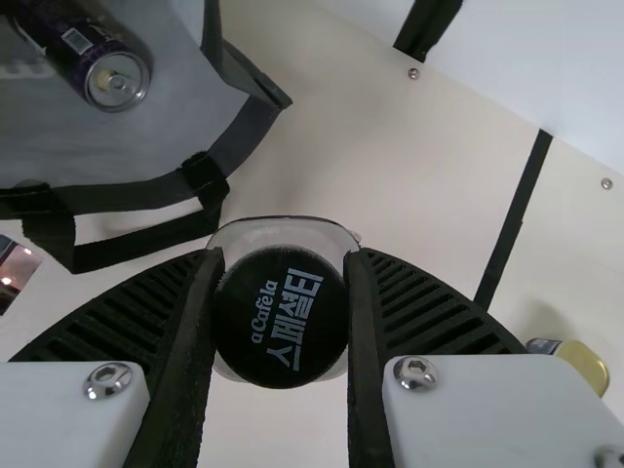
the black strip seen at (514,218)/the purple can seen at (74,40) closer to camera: The purple can
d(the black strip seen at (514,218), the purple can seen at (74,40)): 442 mm
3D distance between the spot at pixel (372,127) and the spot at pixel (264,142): 118 mm
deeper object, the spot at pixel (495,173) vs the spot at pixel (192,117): The spot at pixel (495,173)
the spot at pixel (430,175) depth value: 411 mm
